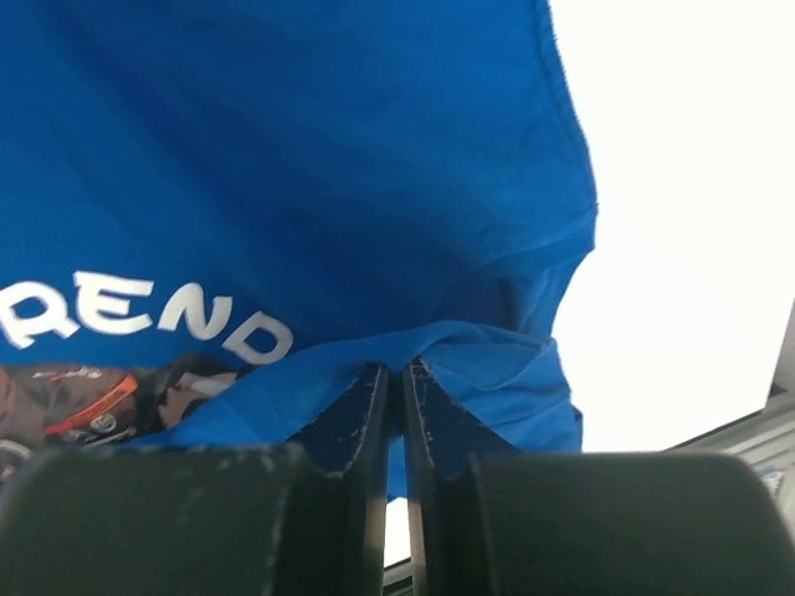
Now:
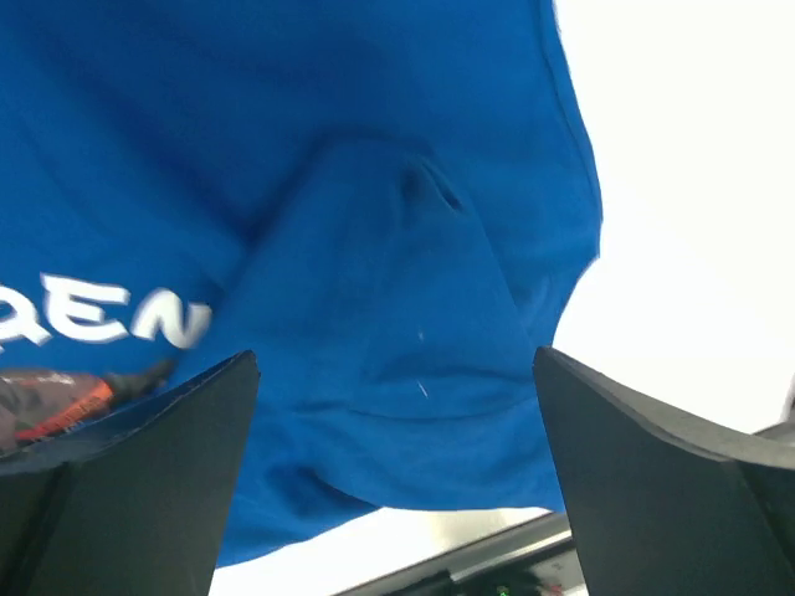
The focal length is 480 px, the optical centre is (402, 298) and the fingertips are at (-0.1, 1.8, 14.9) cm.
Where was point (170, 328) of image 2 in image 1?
[194, 320]
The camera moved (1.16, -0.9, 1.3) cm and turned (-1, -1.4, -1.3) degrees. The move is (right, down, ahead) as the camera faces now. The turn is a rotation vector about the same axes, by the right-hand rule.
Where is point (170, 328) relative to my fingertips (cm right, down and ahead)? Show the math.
Match in image 1: (194, 320)
Lens distortion: small
Without the rotation = (194, 320) rotated by (1, 1.4, 1.3) degrees = (208, 307)
Disparity in x = 208 - 170 = 38 px
Pixels from centre = 208 - 402 = -194 px
Depth = (focal length * move right - pixels from centre * move ahead) / disparity = (480 * 1.16 - (-194) * 1.3) / 38 = (556.8 - (-252.2)) / 38 = 809 / 38 = 21.3 cm
Right of the camera = (x - centre x) * depth / focal length = (170 - 402) * 21.3 / 480 = -10.3 cm
Down from the camera = (y - centre y) * depth / focal length = (328 - 298) * 21.3 / 480 = 1.3 cm
From the fingertips = (right, down, depth) - fingertips = (-10.3, 1.3, 21.3) - (-0.1, 1.8, 14.9) = (-10.2, -0.5, 6.4) cm
If I closed now, would that point be between the fingertips? no
